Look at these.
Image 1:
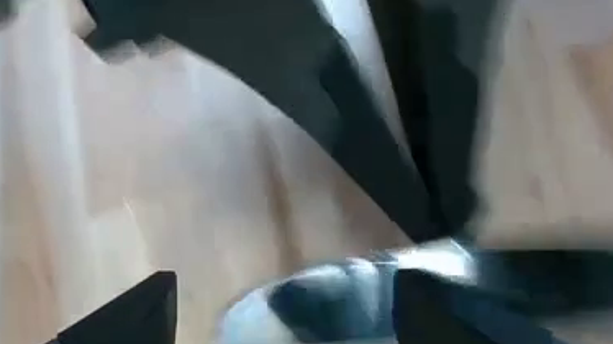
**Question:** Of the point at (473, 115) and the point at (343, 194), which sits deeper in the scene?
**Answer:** point at (343, 194)

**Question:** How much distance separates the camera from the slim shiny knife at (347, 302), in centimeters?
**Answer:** 11.9

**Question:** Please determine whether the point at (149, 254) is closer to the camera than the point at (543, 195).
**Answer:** No.

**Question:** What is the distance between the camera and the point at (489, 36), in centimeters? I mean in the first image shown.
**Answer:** 9.5

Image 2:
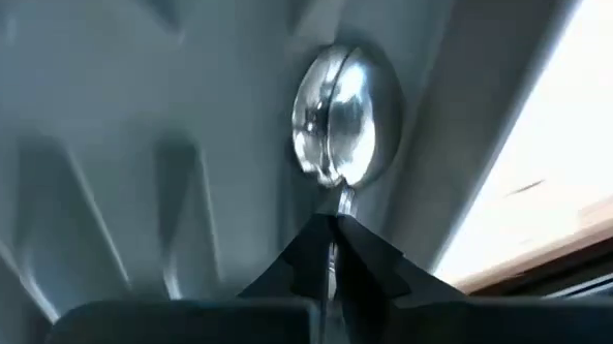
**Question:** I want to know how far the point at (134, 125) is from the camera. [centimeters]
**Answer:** 14.2

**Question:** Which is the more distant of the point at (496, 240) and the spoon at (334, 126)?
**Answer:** point at (496, 240)

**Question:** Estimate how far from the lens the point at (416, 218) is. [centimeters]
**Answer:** 18.6

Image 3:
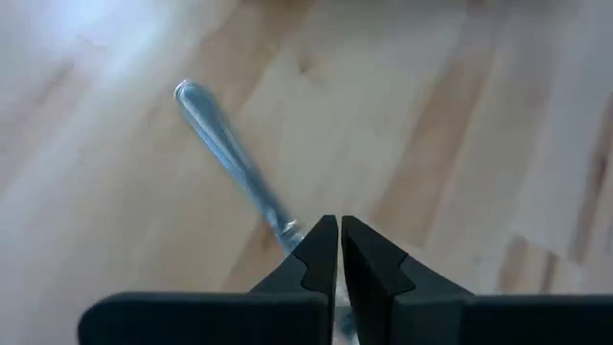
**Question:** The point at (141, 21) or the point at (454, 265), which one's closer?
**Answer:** point at (454, 265)

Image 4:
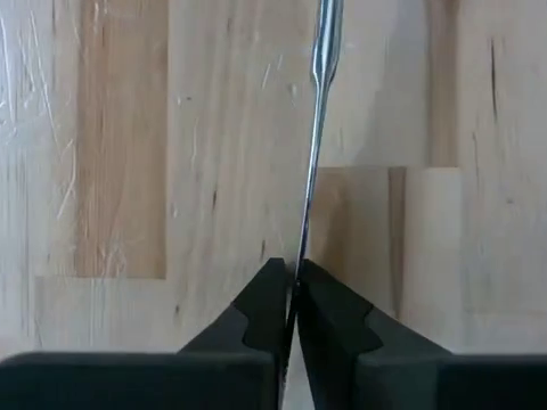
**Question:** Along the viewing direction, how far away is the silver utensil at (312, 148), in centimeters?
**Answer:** 10.9

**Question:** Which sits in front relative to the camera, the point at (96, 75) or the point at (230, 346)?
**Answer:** point at (230, 346)

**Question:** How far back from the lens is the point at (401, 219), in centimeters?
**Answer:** 10.8

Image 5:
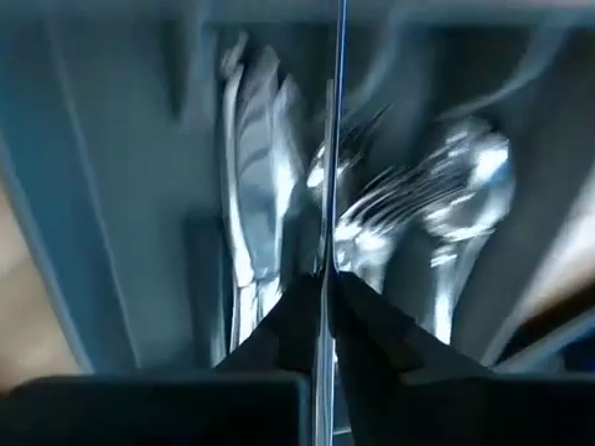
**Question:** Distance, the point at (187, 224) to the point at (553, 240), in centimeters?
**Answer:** 19.4

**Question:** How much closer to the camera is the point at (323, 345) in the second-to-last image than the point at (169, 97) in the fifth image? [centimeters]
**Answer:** 8.5

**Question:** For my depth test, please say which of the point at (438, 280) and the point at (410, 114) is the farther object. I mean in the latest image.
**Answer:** point at (438, 280)

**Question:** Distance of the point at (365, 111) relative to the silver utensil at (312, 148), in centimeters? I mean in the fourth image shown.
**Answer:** 1.9

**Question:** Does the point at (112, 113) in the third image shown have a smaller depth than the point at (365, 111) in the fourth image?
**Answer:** No.

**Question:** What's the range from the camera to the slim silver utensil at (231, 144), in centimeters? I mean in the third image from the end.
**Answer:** 18.2

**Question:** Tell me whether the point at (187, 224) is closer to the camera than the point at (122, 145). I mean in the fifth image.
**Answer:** No.

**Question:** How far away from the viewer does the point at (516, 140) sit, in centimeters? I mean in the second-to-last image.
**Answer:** 10.7

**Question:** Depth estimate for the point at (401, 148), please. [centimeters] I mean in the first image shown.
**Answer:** 10.5

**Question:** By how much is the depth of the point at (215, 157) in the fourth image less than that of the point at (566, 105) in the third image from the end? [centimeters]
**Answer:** 9.4

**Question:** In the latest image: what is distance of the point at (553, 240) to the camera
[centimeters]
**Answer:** 21.9

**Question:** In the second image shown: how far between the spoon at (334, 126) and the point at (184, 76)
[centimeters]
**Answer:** 6.3

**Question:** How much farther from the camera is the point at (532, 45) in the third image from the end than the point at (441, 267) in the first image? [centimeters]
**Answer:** 10.4

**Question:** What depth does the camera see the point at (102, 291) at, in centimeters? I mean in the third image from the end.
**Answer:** 15.5

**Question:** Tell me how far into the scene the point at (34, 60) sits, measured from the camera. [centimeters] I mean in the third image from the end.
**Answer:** 19.1

